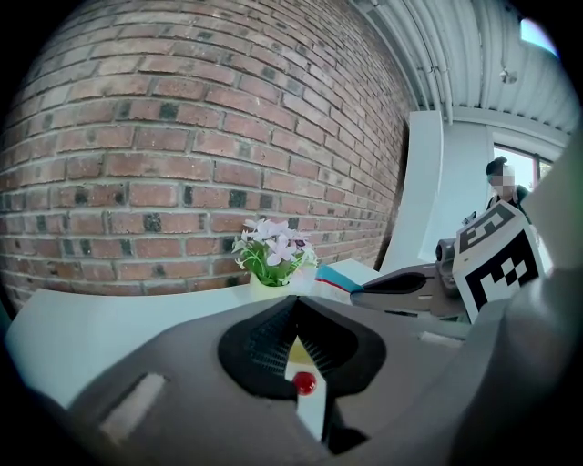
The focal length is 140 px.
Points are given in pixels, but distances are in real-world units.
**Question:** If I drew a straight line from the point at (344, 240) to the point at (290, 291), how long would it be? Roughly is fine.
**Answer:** About 19 inches.

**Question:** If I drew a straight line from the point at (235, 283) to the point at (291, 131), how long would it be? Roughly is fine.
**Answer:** About 18 inches.

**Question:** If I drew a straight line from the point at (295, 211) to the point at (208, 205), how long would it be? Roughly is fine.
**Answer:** About 10 inches.

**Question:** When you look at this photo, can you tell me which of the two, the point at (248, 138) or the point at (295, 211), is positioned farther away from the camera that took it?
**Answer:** The point at (295, 211), it's more distant.

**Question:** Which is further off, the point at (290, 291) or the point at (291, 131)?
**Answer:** The point at (291, 131).

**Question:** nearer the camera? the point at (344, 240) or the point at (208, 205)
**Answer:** The point at (208, 205) is nearer the lens.

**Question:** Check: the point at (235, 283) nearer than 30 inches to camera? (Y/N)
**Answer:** Y

